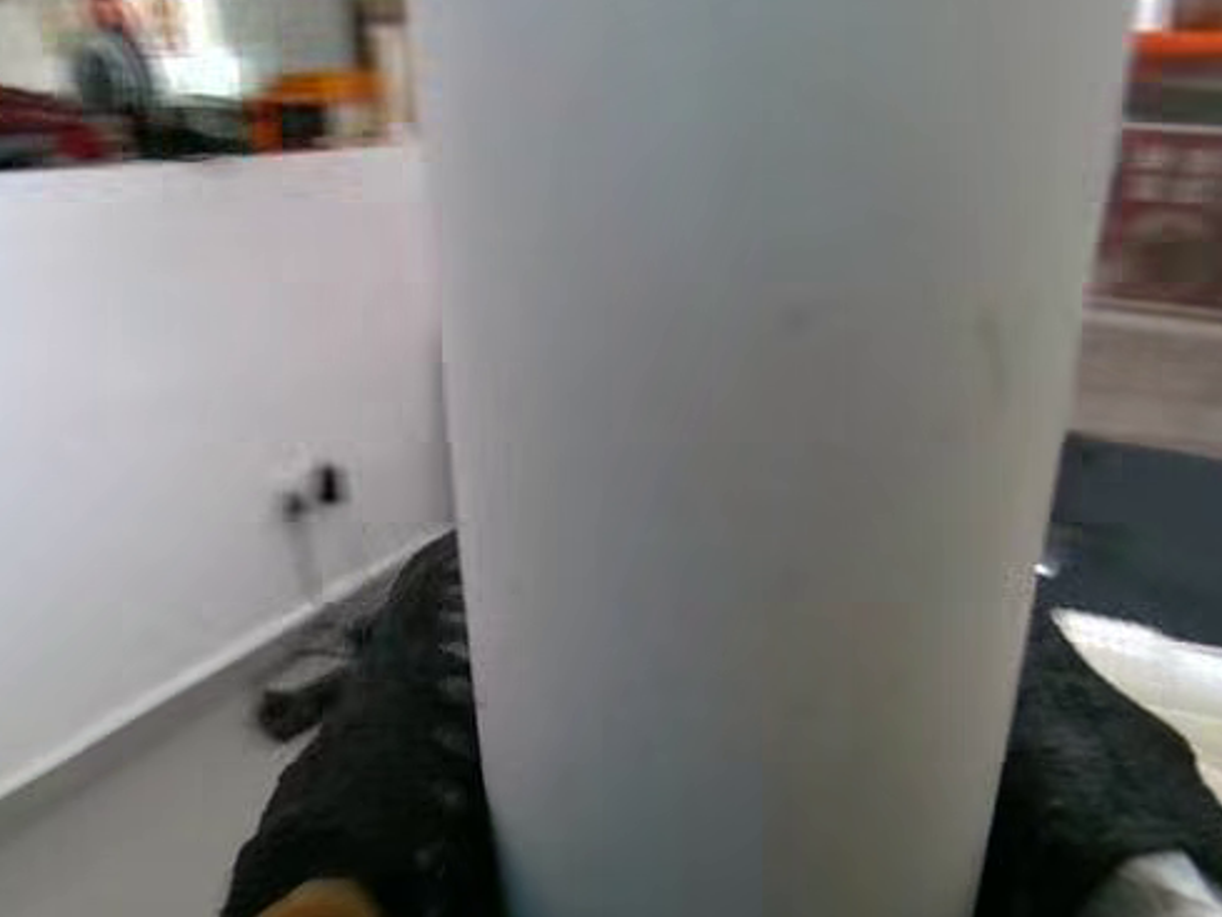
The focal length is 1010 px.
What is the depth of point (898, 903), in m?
0.058
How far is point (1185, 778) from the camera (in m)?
0.063
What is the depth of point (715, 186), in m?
0.051
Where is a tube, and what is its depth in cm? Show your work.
Location: (765, 513)
Endpoints: (458, 523), (1045, 523)
Size in the image = 1045 - 458 = 587 px
Real size: about 3.5 cm
Depth = focal length * real size / size in the image = 1010 * 3.5 / 587 = 6.0 cm
